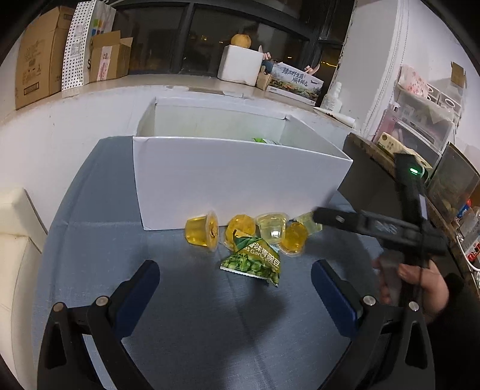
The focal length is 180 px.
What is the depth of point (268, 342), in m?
0.144
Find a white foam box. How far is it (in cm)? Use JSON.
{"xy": [214, 167], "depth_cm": 17.2}
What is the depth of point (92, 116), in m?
0.312
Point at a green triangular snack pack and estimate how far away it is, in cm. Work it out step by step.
Location: (254, 259)
Edges: (248, 276), (260, 237)
Size in pixels = √((260 - 248)² + (276 - 237)²) = 41 px
Actual size ≈ 4.4 cm
Distance = focal length × actual size / size in pixels = 180 × 4.4 / 41 = 19.3 cm
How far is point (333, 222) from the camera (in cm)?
17.7
